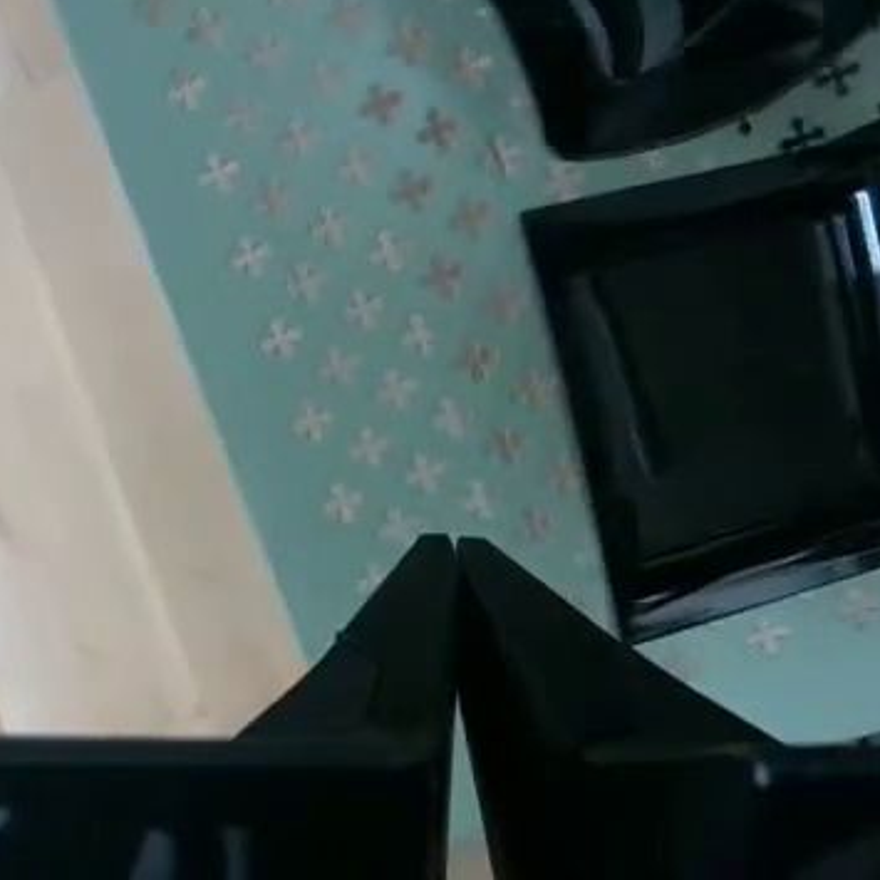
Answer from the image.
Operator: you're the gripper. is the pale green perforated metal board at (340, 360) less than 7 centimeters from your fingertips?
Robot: yes
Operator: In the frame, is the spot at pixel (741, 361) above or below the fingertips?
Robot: above
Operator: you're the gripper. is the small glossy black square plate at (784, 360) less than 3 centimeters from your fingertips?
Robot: no
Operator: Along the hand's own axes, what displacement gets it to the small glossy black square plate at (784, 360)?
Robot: right by 5.6 centimeters, then up by 2.2 centimeters, then forward by 3.6 centimeters
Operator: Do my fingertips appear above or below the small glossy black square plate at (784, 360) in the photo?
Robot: below
